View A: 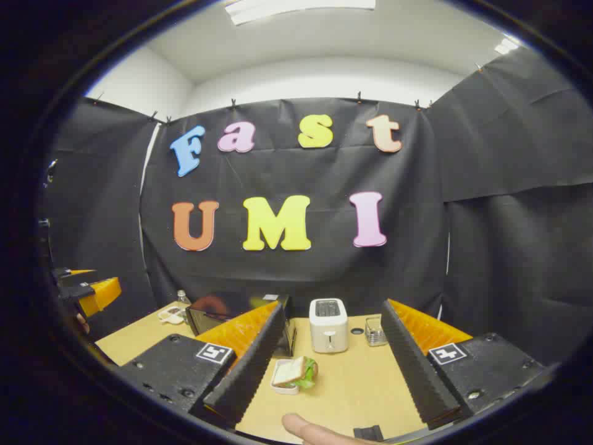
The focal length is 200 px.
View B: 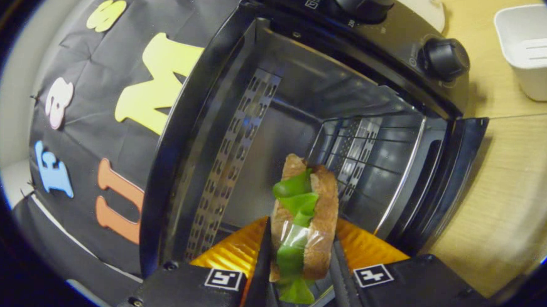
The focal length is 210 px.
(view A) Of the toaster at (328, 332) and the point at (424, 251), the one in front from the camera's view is the toaster at (328, 332).
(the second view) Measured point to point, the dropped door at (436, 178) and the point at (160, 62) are 72 cm apart.
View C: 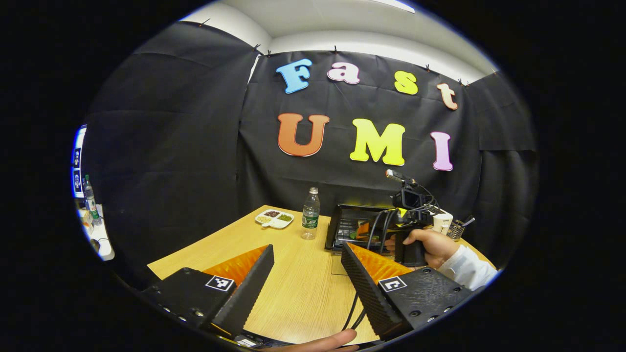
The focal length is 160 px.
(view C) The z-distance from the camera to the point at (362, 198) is 89 cm.
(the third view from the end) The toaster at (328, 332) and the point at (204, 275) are 79 cm apart.
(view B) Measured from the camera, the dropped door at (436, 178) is 11 cm away.
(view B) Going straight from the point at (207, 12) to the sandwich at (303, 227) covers 73 cm.
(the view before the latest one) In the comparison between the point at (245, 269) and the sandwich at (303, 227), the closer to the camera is the point at (245, 269).
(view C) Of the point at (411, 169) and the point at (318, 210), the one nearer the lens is the point at (318, 210).
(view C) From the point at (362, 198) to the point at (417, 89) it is 104 cm.
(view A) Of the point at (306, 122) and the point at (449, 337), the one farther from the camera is the point at (306, 122).
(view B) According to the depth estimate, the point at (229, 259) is 8 cm from the camera.
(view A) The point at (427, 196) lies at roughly 92 cm from the camera.
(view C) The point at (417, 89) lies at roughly 78 cm from the camera.
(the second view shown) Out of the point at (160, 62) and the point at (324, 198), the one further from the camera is the point at (160, 62).
